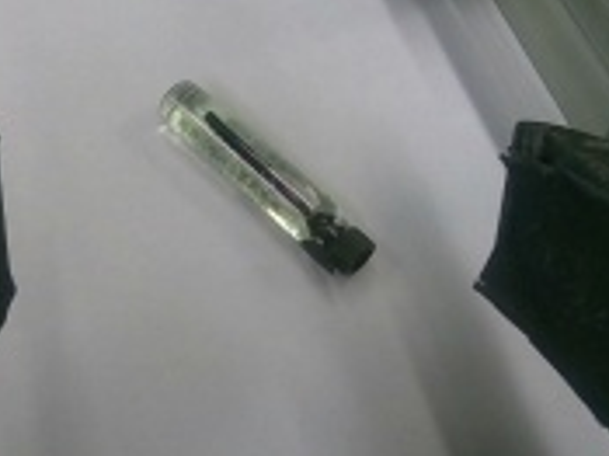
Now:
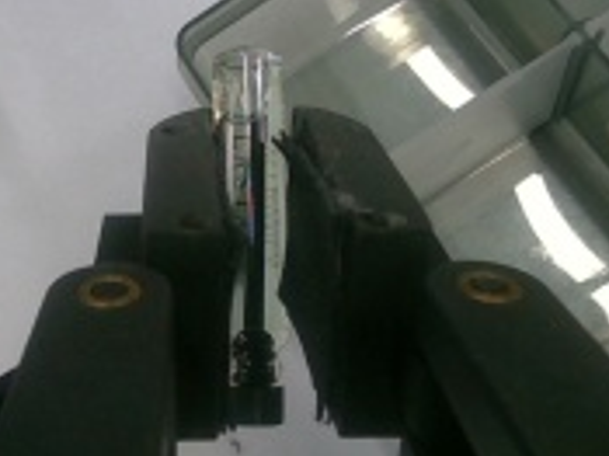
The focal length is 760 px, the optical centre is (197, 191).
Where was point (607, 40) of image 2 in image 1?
out of view
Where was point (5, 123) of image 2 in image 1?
out of view
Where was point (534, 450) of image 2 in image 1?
on the gripper
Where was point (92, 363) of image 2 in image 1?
on the gripper
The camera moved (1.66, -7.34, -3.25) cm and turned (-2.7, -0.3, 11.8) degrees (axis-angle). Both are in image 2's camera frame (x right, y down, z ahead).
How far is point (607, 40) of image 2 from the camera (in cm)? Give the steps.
Match in image 1: out of view, so can't triangulate
Depth ≈ 14.4 cm
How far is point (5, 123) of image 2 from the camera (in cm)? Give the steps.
Match in image 1: out of view, so can't triangulate
Depth ≈ 22.2 cm
